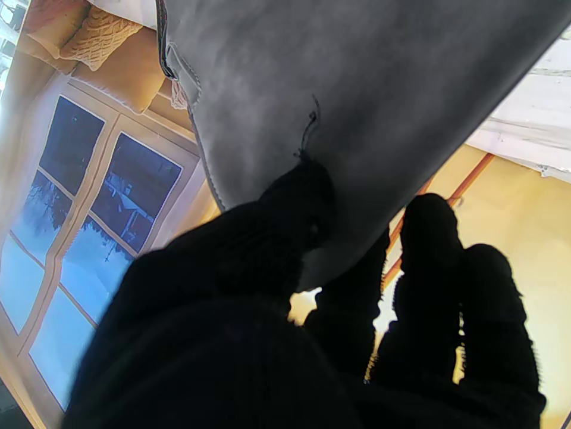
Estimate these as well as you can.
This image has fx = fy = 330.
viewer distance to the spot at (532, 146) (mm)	379
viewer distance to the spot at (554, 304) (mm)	420
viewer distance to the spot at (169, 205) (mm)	715
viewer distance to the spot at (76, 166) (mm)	876
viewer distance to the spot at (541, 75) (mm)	238
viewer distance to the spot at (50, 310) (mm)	850
